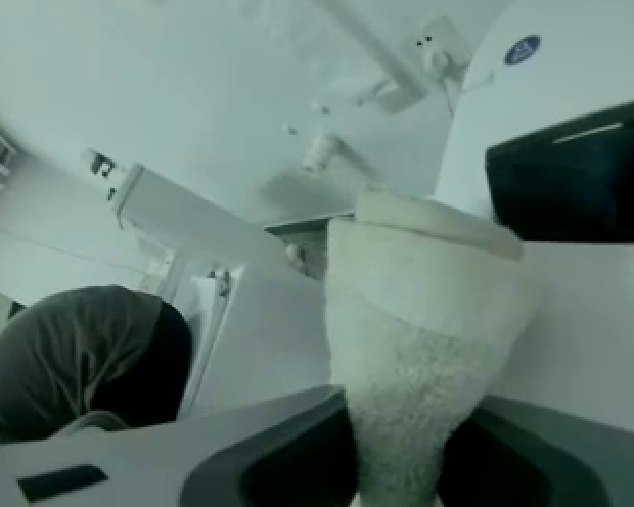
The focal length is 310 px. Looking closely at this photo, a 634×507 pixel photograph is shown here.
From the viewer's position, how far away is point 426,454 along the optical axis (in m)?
0.079

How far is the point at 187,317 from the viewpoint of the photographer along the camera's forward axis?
0.872 metres

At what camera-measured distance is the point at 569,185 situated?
0.083m

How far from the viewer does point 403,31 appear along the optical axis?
0.342 m

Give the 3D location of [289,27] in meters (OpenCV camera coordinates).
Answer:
(-0.049, -0.288, 0.352)

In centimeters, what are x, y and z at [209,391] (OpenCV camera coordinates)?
(-26.7, 32.7, 72.8)

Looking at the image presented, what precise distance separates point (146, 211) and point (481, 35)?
69.5cm

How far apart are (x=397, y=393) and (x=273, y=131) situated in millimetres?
752

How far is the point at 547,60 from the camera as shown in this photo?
99 millimetres

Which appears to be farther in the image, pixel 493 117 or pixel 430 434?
pixel 493 117

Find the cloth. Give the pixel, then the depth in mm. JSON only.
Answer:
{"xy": [403, 338], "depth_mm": 72}

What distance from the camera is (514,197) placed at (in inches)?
4.11

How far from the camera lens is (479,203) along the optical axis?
0.124m

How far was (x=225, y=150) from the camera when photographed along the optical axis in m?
0.942

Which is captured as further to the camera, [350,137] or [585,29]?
[350,137]

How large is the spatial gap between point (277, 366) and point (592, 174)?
0.840 m
